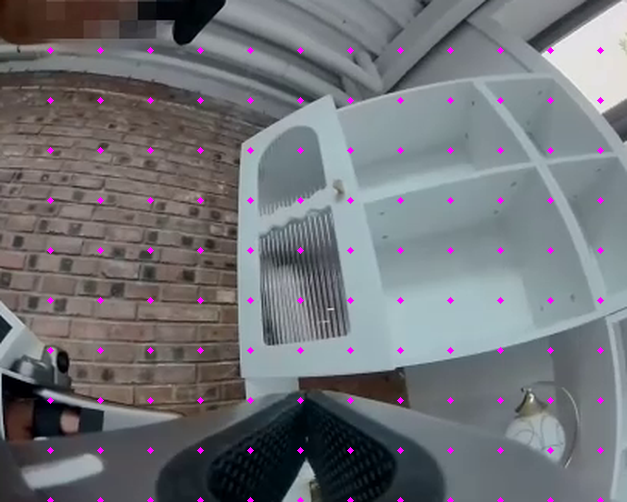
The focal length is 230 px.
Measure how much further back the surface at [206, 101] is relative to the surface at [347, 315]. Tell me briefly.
By about 0.653 m.
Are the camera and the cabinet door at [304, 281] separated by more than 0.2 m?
Yes.
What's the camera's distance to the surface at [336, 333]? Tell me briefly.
Approximately 0.394 m.
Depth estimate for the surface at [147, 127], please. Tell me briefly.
It's 0.805 m away.
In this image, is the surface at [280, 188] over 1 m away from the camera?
No.
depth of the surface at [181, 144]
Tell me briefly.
Roughly 0.862 m.
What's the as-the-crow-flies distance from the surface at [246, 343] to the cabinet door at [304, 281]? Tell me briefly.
~0.174 m
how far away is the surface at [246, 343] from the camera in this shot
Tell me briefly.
I'd estimate 0.443 m.
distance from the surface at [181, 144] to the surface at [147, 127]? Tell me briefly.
They're about 0.175 m apart.
